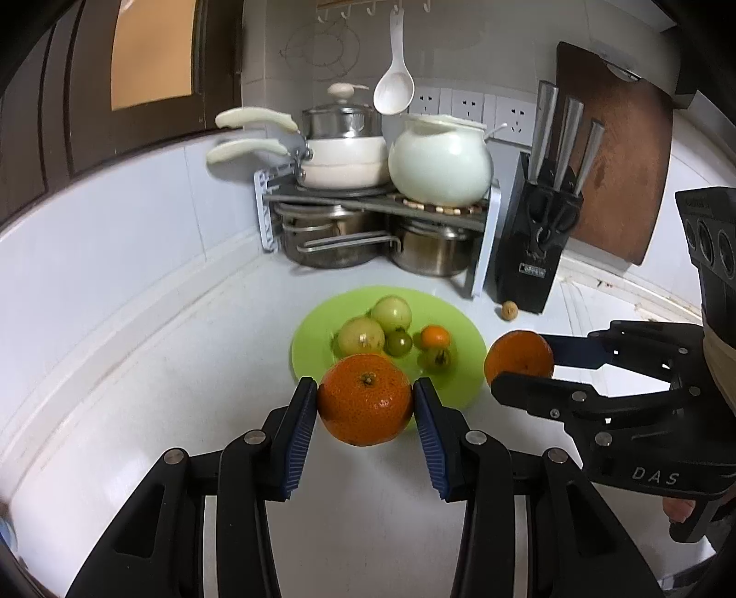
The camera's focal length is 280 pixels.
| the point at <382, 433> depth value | 10.7 cm |
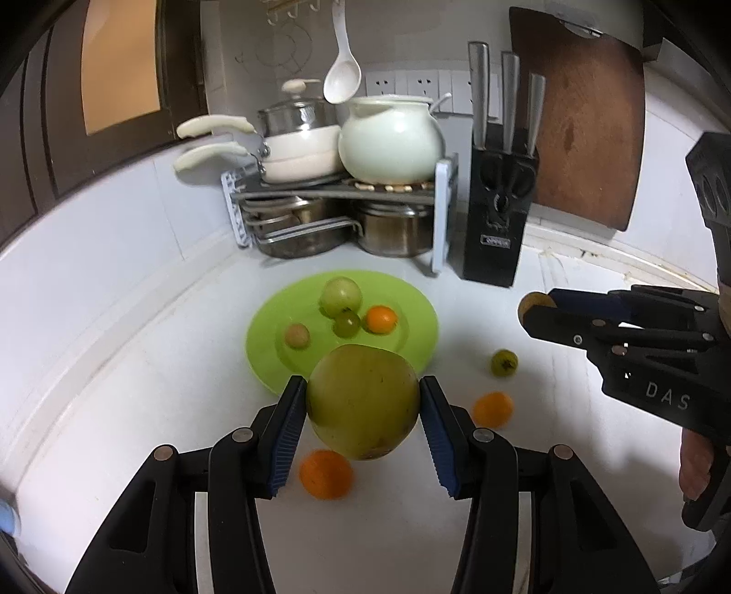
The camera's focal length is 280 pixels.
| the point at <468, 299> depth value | 36.9 cm |
